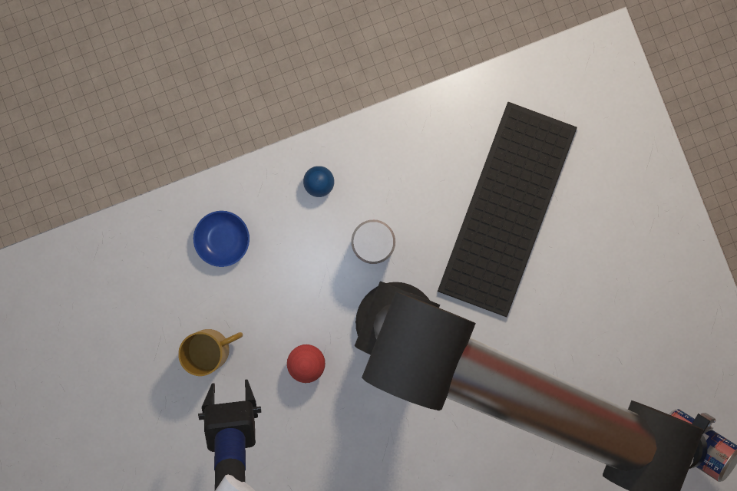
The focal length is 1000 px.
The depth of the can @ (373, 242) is 1.66 meters.
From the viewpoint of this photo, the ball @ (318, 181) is 1.72 meters away.
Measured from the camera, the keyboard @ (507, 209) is 1.76 meters away.
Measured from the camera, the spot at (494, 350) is 1.29 meters away.
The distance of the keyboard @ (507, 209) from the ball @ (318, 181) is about 0.33 meters.
